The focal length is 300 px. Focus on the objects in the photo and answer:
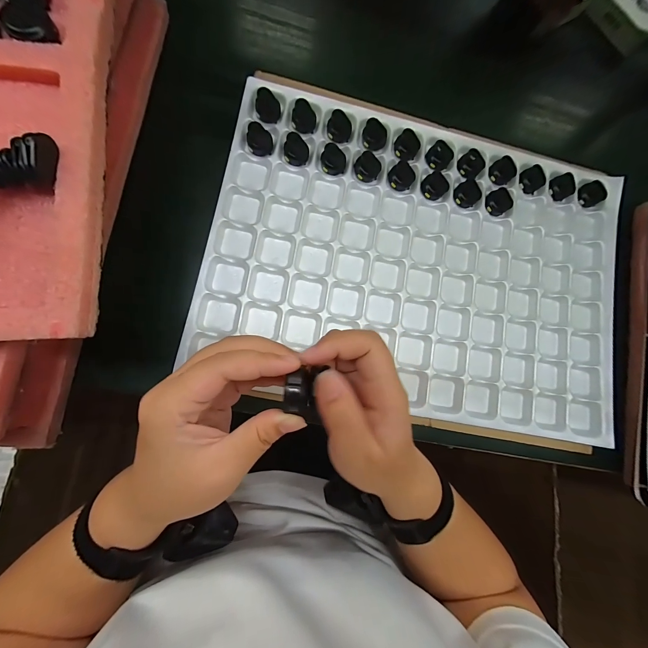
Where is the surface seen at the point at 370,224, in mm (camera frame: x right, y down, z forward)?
(57, -121, 358)

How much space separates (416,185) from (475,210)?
83mm

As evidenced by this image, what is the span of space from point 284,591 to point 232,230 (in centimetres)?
32.9

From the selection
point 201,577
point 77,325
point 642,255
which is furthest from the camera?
point 642,255

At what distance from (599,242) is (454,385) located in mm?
286

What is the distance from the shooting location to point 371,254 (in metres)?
0.348

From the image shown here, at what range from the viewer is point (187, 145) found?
38.1 centimetres

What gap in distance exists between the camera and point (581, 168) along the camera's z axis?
409mm

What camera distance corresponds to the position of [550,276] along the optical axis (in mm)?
397

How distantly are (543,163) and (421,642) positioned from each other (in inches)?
20.49

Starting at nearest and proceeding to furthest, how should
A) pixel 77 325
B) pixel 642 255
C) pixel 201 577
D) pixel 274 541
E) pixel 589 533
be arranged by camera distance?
pixel 77 325 < pixel 201 577 < pixel 274 541 < pixel 642 255 < pixel 589 533

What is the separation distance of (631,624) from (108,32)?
123.1 centimetres

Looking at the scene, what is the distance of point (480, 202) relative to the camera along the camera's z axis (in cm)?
37.9

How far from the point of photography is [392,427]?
173 mm

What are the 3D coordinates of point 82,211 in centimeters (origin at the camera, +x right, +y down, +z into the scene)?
(-15.8, -7.4, 19.3)

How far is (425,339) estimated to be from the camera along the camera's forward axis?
1.163 ft

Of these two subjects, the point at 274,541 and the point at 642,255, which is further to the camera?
the point at 642,255

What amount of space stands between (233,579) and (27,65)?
1.247 feet

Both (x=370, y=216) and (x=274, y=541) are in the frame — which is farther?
(x=370, y=216)

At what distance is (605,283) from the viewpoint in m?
0.387

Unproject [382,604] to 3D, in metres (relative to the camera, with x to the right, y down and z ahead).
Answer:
(0.041, 0.197, 0.210)

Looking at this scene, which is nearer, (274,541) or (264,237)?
(274,541)

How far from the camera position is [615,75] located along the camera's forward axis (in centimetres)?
69.7
